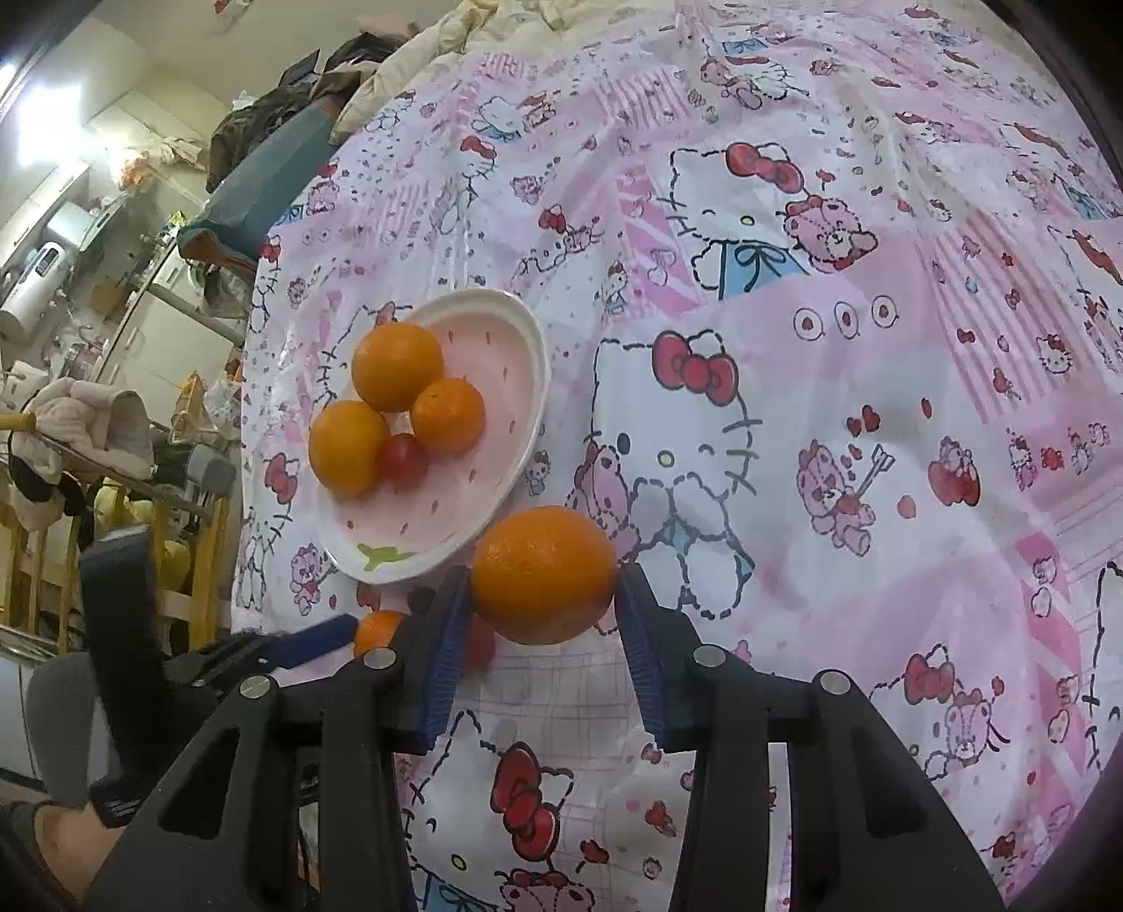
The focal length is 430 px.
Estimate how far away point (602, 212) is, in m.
0.259
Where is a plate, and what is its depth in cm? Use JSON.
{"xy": [384, 537], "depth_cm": 25.5}
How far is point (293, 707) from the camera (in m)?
0.064
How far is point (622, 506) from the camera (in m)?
0.182
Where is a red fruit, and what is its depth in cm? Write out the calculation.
Position in the image: (403, 457)
Edges: (391, 436), (419, 484)
Span in pixels = √((419 - 391)² + (484 - 436)²) = 56 px
Real span ≈ 3.4 cm
Distance = focal length × real span / span in pixels = 430 × 3.4 / 56 = 26.1 cm
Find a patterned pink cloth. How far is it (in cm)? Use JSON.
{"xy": [813, 255], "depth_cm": 17.1}
